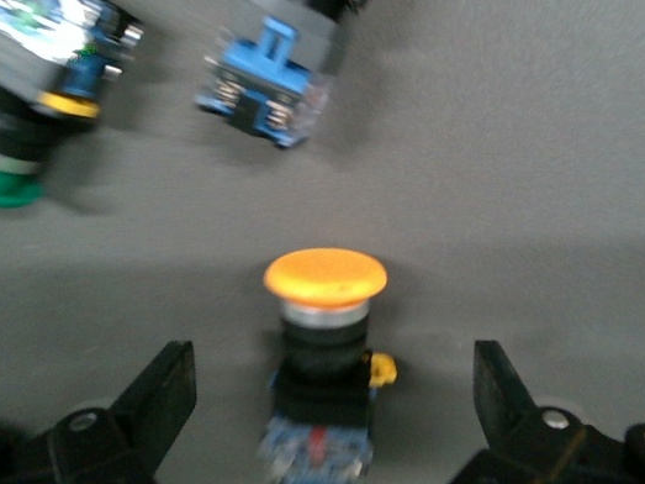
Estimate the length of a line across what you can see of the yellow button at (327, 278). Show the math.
Real span ≈ 4.0 cm
Edge pixels: (264, 278), (386, 278)
Apparent span = 386 - 264 = 122 px
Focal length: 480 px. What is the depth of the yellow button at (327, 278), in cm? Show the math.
Depth = focal length · real span / apparent span = 480 · 4.0 / 122 = 15.7 cm
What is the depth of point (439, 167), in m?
0.17
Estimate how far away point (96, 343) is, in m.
0.18
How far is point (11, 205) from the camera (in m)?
0.16
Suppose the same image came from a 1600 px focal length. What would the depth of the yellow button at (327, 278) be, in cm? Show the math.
Depth = focal length · real span / apparent span = 1600 · 4.0 / 122 = 52.5 cm
